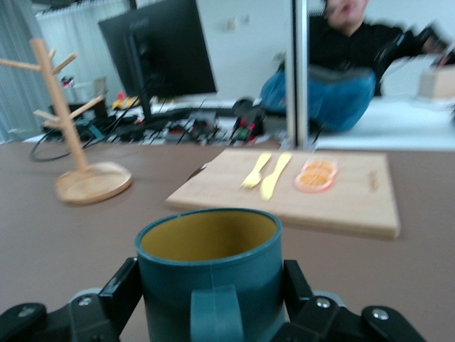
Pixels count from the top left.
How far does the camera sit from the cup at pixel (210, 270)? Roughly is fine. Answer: 11 centimetres
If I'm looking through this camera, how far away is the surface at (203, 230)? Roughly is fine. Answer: 17 centimetres
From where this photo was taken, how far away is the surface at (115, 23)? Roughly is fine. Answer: 105 centimetres
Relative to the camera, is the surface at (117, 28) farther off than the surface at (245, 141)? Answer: Yes
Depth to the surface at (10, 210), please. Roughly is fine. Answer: 51 centimetres
